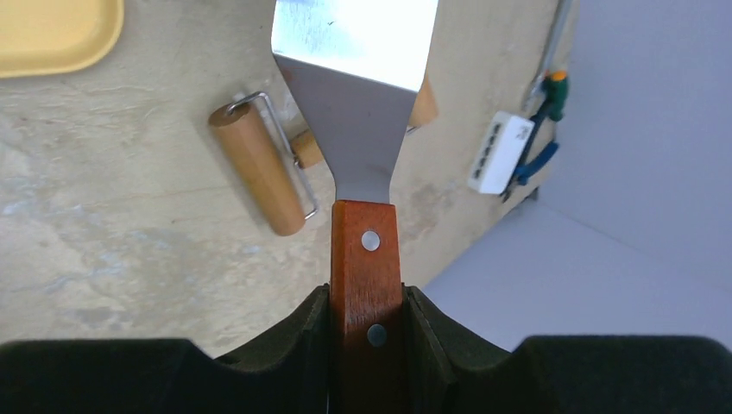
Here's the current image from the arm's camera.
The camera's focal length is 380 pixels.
Prompt: What's nearer the camera in this picture, the white box or the wooden roller located at (240, 129)?
Response: The wooden roller, I think.

Prompt: How far does the camera sit from the yellow tray? (Unit: cm)
Response: Close to 17.6 cm.

Prompt: Okay, and how long is the white box? (Unit: cm)
Response: around 10.3 cm

